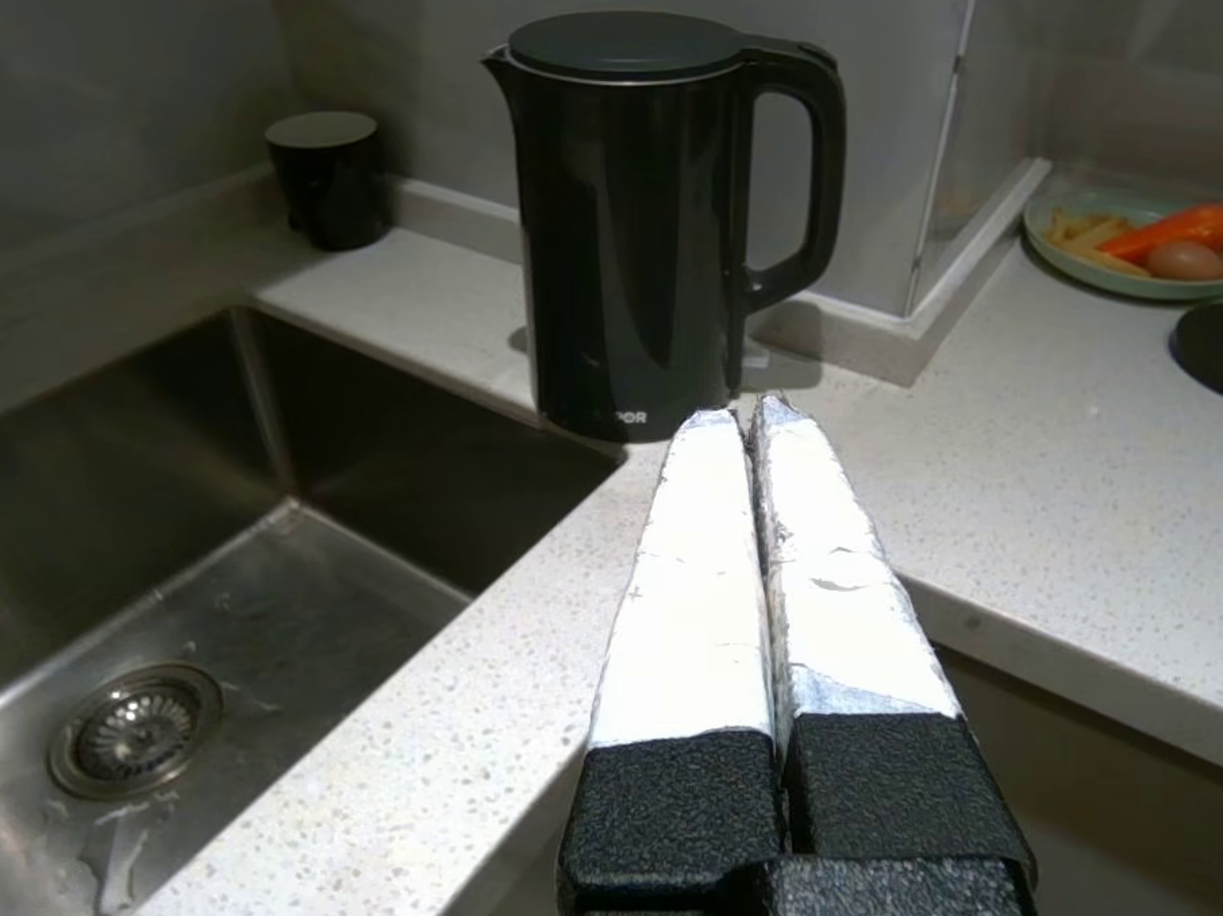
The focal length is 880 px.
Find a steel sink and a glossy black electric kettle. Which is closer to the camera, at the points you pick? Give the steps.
Steel sink: pixel (123, 578), depth ~ 69.6 cm
Glossy black electric kettle: pixel (645, 220), depth ~ 46.2 cm
Comparison: 46.2 < 69.6
Answer: glossy black electric kettle
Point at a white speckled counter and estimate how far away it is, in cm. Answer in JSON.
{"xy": [1096, 526], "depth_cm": 51.0}
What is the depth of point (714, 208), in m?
0.476
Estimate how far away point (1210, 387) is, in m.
0.615
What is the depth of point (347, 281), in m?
0.697
